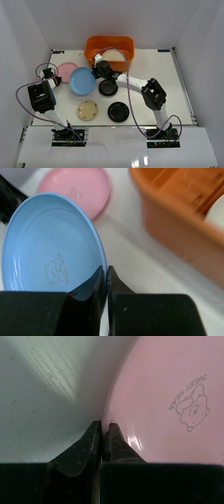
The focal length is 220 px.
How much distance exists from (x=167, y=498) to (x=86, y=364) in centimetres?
11.9

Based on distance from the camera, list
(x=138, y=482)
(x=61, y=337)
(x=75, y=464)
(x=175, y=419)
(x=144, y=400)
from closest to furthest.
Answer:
(x=138, y=482) < (x=75, y=464) < (x=61, y=337) < (x=144, y=400) < (x=175, y=419)

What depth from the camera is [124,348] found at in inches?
5.80

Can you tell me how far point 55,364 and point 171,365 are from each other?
0.082 meters

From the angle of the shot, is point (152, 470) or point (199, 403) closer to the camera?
point (152, 470)

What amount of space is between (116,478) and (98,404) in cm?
11.9

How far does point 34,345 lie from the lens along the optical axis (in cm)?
12.1

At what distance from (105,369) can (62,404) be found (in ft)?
0.124

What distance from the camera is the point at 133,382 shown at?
147 mm

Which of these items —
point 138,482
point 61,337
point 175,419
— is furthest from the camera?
point 175,419

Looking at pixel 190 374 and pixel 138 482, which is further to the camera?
pixel 190 374

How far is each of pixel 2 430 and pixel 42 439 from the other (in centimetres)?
2.4

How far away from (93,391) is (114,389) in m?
0.015

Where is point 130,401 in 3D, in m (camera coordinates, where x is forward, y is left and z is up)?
(0.151, -0.013, 0.013)

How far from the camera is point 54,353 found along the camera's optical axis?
0.127 metres

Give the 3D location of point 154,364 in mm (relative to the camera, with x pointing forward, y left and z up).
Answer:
(149, -30, 39)

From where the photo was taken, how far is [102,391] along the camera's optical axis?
14.9 centimetres

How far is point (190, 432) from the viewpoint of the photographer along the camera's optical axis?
0.192 metres

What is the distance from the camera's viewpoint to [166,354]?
0.492 ft

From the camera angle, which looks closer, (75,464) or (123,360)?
(75,464)

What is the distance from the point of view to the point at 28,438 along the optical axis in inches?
5.40

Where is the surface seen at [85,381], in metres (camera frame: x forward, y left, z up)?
(0.142, 0.017, 0.025)

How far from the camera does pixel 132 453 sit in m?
0.094
